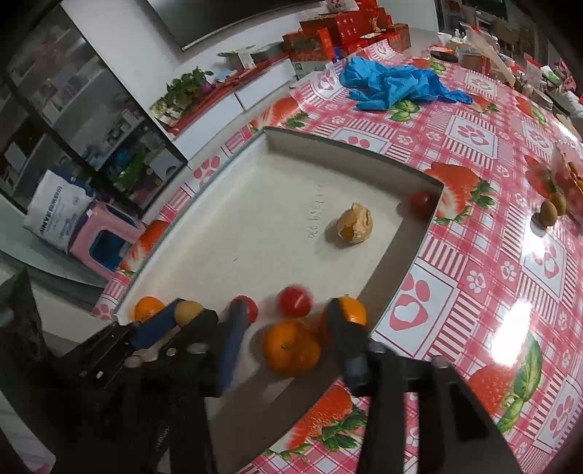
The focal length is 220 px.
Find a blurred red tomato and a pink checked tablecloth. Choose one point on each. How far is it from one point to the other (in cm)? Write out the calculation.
Blurred red tomato: pixel (294, 301), depth ≈ 15.6 cm
Pink checked tablecloth: pixel (474, 255), depth ≈ 13.8 cm
Gap in the image plane ≈ 15.5 cm
Depth gap = 15.6 - 13.8 = 1.8 cm
Total distance = √(gap in the image plane² + depth gap²) = √(15.5² + 1.8²) = 15.6 cm
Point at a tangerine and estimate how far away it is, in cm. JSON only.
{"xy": [292, 348], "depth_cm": 12.7}
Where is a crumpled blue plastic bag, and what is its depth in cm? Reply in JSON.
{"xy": [397, 86], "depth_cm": 22.6}
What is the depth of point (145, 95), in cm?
103.1
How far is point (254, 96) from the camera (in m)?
1.375
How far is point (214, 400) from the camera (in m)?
0.154
